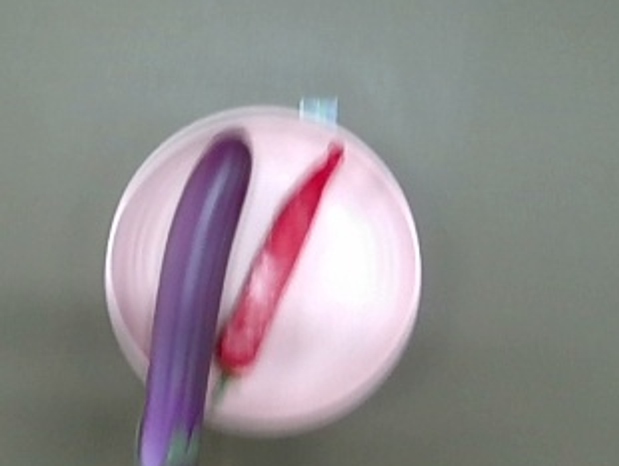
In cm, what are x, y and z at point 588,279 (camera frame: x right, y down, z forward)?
(18.0, 3.0, 52.5)

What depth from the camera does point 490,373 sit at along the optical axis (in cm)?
52.5

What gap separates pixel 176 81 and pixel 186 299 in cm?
15.1

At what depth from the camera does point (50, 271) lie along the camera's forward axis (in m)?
0.500

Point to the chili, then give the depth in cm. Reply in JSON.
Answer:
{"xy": [274, 277], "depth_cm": 48.2}

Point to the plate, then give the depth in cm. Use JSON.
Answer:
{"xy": [364, 327], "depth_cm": 50.8}

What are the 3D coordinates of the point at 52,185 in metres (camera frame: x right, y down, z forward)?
(-0.170, -0.032, 0.496)

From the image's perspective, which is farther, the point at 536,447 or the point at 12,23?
the point at 536,447

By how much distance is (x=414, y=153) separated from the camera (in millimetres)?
512

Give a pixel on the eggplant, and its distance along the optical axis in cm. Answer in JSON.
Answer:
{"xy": [194, 307], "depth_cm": 43.5}

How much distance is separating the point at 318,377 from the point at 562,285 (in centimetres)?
17.0

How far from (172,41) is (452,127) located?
19.0cm

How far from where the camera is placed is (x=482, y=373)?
52.5cm

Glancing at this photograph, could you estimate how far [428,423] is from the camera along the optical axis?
52.5 centimetres

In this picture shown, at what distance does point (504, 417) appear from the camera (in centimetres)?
52.8

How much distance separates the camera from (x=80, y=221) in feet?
1.639

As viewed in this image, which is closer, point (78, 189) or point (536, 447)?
point (78, 189)

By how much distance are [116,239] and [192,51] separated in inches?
5.17

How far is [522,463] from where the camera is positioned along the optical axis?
531 millimetres
